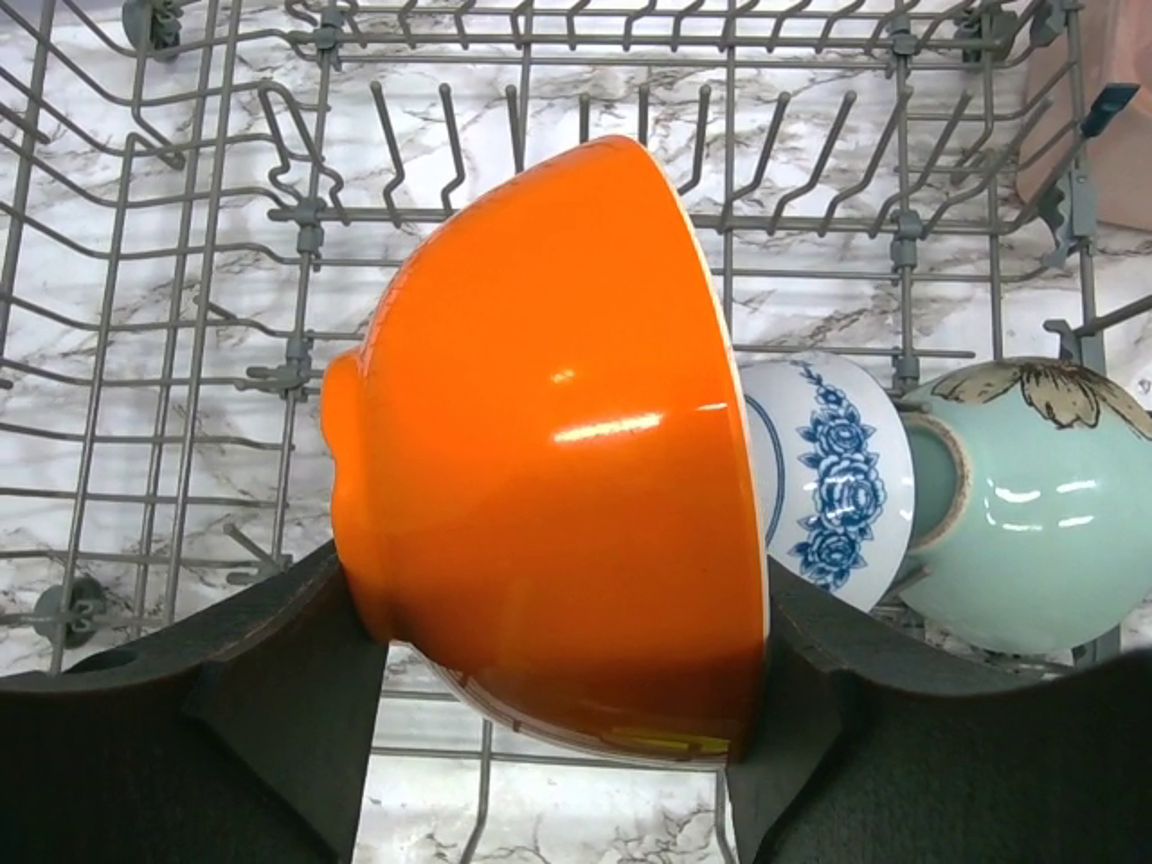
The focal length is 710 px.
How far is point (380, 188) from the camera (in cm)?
40.6
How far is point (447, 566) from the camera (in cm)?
10.2
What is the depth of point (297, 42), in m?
0.398
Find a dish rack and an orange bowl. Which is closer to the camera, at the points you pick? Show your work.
Dish rack: pixel (837, 139), depth: about 40.3 cm
Orange bowl: pixel (546, 521), depth: about 9.6 cm
Comparison: 9.6 < 40.3
Closer to the camera: orange bowl
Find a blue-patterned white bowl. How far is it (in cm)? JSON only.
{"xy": [830, 441], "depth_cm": 24.5}
